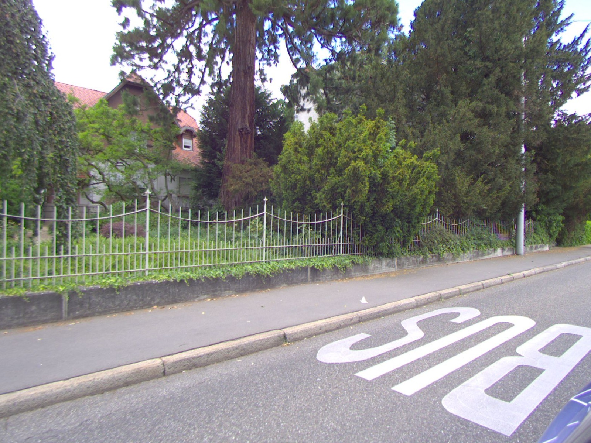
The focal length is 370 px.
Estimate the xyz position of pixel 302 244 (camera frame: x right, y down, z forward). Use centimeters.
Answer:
(16, 53, 887)

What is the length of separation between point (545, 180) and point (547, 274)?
776 centimetres

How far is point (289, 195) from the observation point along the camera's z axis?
31.3 feet

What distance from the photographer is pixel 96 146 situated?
22778 millimetres

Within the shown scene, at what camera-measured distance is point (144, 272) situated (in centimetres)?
604

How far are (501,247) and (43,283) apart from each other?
14.9 m

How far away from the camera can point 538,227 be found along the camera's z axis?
17.9 m

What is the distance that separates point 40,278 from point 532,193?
1745 cm

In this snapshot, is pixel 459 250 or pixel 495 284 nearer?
pixel 495 284

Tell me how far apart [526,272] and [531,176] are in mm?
6467

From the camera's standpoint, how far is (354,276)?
333 inches

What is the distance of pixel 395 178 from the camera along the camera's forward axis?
357 inches

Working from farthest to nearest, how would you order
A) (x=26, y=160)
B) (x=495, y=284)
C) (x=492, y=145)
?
(x=492, y=145) → (x=495, y=284) → (x=26, y=160)

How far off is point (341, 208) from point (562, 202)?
15.7 meters

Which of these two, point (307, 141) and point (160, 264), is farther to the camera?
point (307, 141)

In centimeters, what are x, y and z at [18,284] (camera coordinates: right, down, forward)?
(-350, 77, 457)

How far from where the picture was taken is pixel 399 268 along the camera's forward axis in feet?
32.2

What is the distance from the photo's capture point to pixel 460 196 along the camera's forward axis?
39.1 feet

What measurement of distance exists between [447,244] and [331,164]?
483cm

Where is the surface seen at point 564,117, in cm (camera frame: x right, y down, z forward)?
(1242, -464, 1717)

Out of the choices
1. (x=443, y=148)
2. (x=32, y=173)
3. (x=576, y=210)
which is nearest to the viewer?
(x=32, y=173)

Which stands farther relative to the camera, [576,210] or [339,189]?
[576,210]

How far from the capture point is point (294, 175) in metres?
9.24
